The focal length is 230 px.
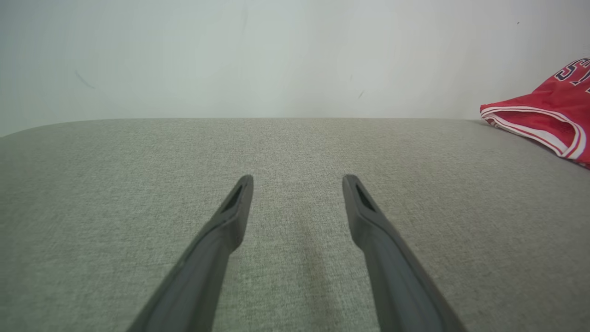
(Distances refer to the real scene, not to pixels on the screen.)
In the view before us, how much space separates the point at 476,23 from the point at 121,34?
711mm

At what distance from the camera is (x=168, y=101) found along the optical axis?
43.5cm

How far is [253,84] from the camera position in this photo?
45.0 cm

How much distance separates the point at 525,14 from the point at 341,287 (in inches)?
29.34

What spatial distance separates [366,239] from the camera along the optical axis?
7.5 cm

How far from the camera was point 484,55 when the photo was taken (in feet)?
1.671

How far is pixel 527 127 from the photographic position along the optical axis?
1.134ft

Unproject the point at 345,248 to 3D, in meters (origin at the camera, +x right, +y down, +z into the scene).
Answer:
(0.033, 0.055, 0.137)

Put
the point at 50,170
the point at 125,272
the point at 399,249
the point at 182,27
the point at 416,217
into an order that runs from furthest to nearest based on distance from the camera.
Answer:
1. the point at 182,27
2. the point at 50,170
3. the point at 416,217
4. the point at 125,272
5. the point at 399,249

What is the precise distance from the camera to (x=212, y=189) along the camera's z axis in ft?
0.566

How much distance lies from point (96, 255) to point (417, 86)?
0.615 meters

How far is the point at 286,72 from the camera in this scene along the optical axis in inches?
17.74

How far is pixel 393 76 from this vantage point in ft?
1.635

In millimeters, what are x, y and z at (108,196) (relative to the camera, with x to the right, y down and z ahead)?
(-135, 28, 161)

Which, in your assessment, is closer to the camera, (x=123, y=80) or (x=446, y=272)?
(x=446, y=272)

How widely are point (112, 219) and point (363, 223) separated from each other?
0.159m

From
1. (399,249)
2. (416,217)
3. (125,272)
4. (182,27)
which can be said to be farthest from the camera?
(182,27)

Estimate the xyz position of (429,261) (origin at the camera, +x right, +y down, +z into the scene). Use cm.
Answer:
(8.4, 6.3, 13.3)

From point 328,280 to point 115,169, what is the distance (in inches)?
7.57

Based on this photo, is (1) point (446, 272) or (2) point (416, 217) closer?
(1) point (446, 272)

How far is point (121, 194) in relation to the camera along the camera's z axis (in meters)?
0.163

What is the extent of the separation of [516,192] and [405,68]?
38.1 cm

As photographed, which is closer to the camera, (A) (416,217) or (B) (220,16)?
(A) (416,217)
